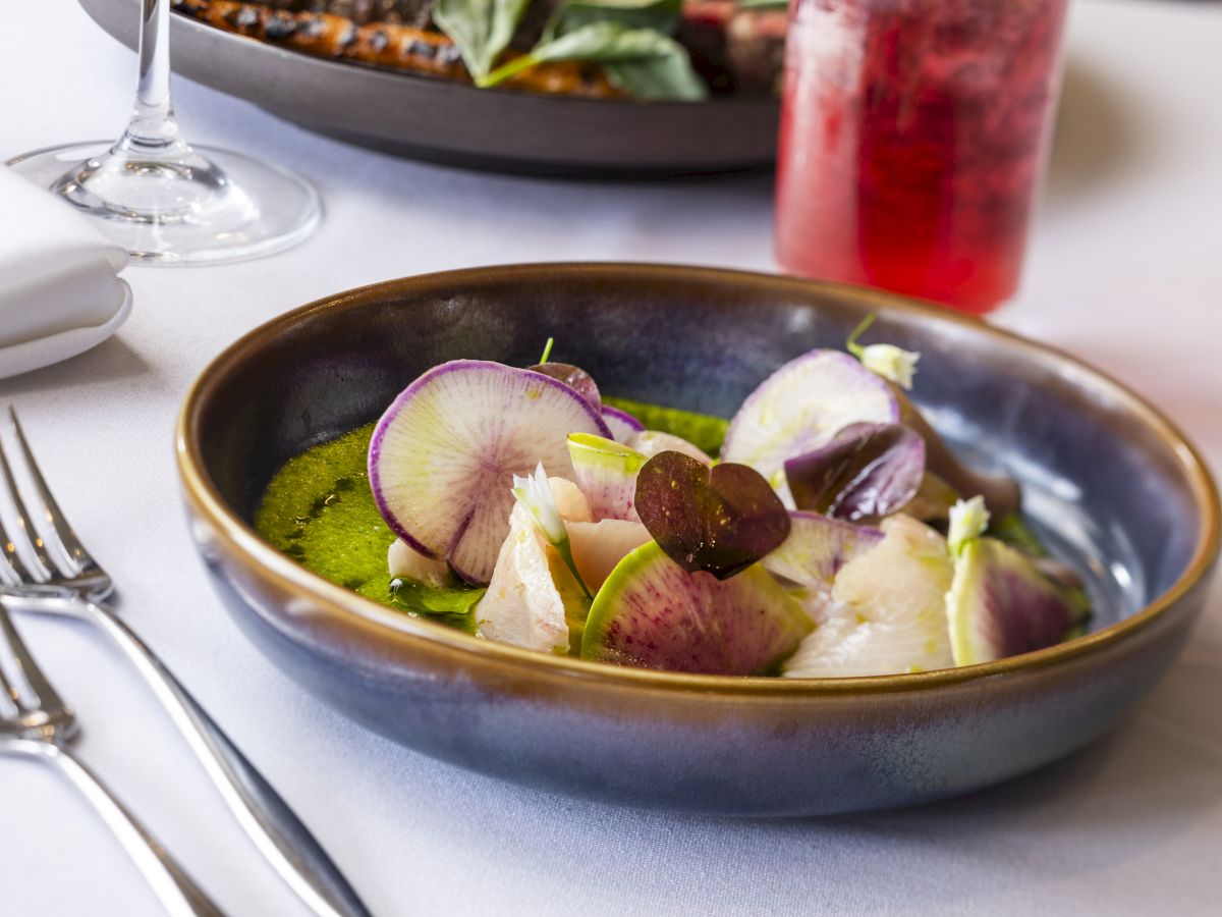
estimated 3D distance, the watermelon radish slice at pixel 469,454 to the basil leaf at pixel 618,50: 10.7 inches
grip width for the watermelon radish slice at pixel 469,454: 1.6 inches
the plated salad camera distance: 15.9 inches
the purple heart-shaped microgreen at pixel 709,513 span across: 1.1 inches
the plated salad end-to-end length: 6.0 inches
